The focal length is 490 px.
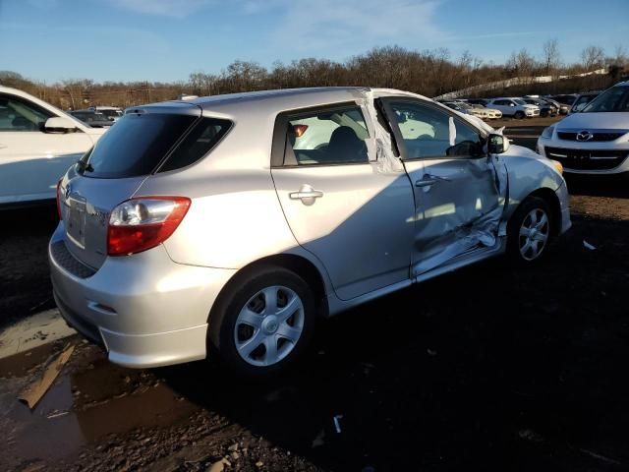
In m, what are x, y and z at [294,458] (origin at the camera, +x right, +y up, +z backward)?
(-0.09, -1.05, -2.29)

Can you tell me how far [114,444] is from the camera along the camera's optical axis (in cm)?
244

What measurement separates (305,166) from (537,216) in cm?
254

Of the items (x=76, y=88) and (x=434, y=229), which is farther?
(x=76, y=88)

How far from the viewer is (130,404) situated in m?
2.76

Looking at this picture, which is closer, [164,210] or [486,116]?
[164,210]

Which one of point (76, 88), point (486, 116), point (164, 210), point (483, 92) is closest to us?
point (164, 210)

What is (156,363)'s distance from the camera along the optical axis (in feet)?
8.34

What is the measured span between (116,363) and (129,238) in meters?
0.67

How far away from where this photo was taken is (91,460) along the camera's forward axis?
234cm

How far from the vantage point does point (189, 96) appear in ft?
12.2

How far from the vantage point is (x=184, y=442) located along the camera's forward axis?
96.0 inches

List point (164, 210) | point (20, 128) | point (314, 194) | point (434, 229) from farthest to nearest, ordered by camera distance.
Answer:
1. point (20, 128)
2. point (434, 229)
3. point (314, 194)
4. point (164, 210)

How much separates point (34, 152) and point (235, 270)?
4745 mm

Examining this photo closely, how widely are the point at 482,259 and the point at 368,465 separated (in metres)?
2.35

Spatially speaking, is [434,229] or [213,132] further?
[434,229]

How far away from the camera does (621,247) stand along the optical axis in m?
5.04

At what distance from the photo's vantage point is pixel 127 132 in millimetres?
3055

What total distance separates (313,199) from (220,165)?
577 millimetres

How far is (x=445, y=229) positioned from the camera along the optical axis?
12.2ft

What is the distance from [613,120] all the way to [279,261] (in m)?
7.07

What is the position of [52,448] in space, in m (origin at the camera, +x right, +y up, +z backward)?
(-1.30, -1.06, -2.43)

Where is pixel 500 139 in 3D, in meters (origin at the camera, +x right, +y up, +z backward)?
(1.53, 0.80, -4.01)
